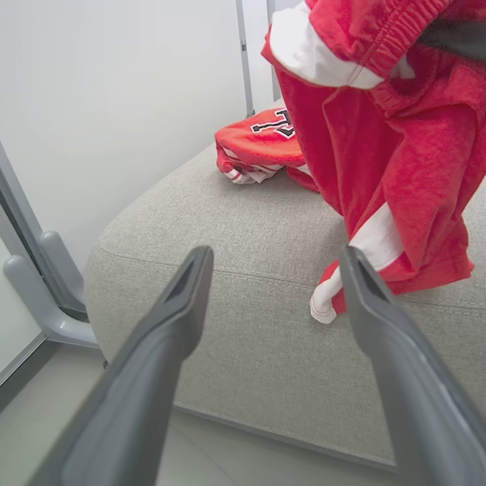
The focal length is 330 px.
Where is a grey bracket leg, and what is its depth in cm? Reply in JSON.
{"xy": [65, 329], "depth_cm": 62.3}
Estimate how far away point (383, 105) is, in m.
0.190
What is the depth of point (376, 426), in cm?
32.3
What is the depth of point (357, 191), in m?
0.236
